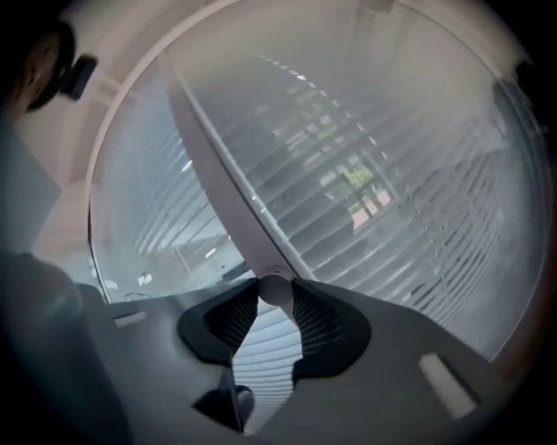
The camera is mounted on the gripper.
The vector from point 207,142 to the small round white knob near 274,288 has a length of 0.153 meters.
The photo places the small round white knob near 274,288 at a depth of 0.099 meters.
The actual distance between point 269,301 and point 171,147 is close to 0.248 meters.
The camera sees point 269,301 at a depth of 0.101 meters.
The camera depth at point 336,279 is 0.124 meters.
